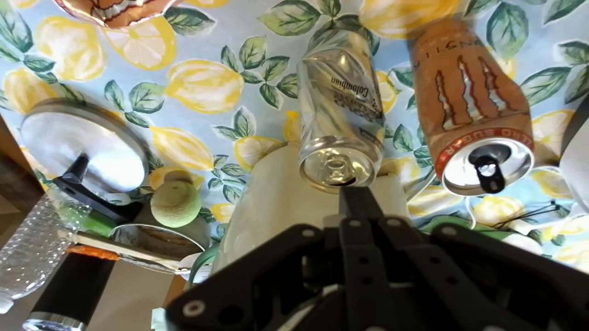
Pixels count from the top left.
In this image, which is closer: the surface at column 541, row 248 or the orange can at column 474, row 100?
orange can at column 474, row 100
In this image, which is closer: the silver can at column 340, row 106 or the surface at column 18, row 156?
silver can at column 340, row 106
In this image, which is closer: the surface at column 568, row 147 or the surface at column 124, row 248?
surface at column 568, row 147
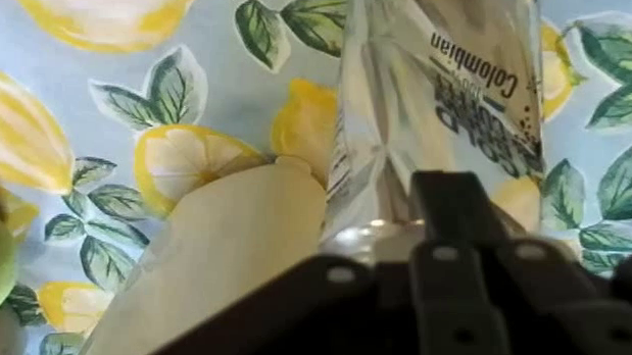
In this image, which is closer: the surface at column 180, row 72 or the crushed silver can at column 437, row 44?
crushed silver can at column 437, row 44
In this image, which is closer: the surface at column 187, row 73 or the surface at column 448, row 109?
surface at column 448, row 109
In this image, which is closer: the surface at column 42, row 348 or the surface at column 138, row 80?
surface at column 138, row 80
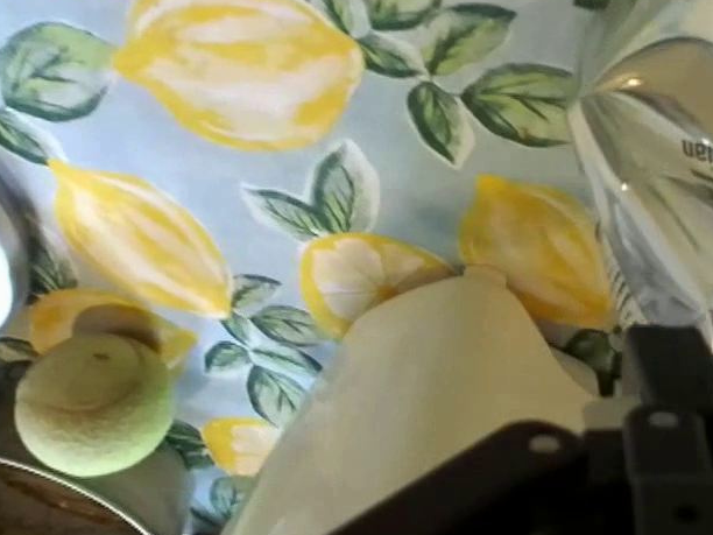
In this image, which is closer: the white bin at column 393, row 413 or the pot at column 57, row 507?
white bin
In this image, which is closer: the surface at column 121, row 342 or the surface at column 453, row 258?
surface at column 453, row 258
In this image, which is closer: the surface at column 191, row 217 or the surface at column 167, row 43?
surface at column 167, row 43
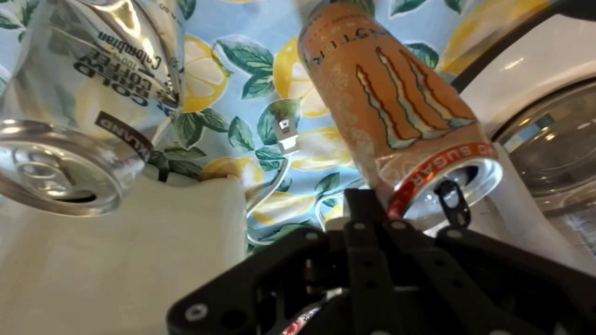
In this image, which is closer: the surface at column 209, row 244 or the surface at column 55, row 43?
surface at column 55, row 43
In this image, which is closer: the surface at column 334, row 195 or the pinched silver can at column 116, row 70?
pinched silver can at column 116, row 70
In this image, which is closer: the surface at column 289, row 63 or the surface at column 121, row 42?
surface at column 121, row 42
